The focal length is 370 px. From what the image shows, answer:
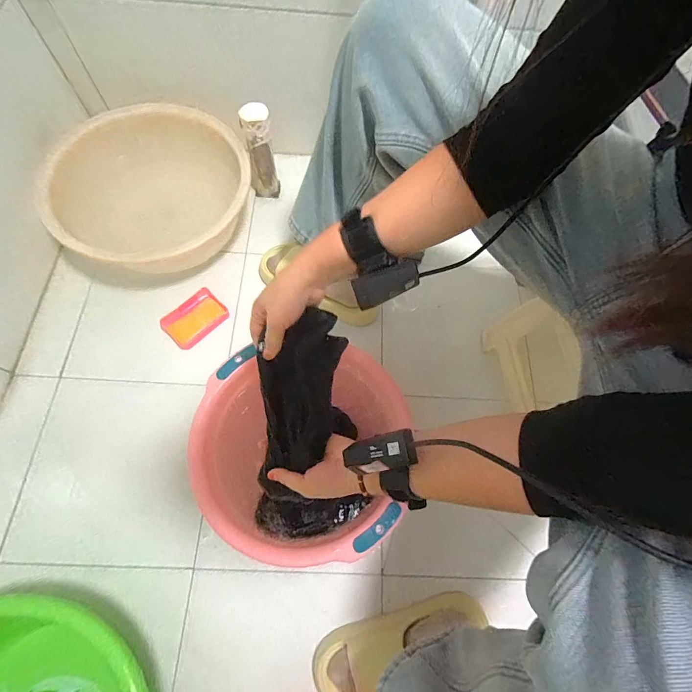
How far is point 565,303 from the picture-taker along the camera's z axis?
38.7 centimetres

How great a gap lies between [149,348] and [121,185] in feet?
1.115

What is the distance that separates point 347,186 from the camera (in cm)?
52.9

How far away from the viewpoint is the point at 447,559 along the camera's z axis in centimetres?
60.2

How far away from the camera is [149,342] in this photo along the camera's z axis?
2.396 feet

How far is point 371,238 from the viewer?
1.236 feet

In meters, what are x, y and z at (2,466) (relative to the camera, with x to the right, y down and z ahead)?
(-0.583, 0.204, 0.631)

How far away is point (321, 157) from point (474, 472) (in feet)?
1.491

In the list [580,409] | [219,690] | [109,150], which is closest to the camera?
[580,409]

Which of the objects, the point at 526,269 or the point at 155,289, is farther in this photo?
the point at 155,289

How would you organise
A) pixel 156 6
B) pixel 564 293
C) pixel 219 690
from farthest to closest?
pixel 156 6, pixel 219 690, pixel 564 293

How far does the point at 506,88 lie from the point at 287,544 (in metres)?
0.574

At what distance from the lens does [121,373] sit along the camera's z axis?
0.700 meters

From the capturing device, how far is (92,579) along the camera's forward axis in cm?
57.8

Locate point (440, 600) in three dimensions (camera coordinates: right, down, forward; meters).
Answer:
(0.148, 0.398, 0.583)

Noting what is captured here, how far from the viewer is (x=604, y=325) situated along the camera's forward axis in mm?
359

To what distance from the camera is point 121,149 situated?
765mm

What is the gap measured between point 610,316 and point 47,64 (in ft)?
3.510

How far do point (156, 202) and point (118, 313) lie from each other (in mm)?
242

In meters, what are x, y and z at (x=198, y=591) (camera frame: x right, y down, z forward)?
(-0.230, 0.382, 0.578)

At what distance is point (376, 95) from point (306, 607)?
0.710 meters

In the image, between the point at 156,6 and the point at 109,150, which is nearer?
the point at 156,6

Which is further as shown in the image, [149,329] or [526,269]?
[149,329]
